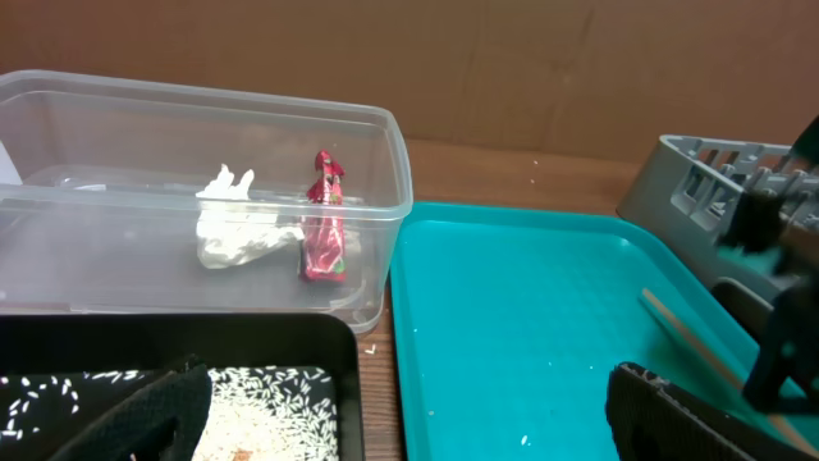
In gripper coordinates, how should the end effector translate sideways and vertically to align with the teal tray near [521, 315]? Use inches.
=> Move the gripper 4 in right and 6 in down.
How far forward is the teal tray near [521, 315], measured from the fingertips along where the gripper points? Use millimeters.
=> 209 mm in the pointing direction.
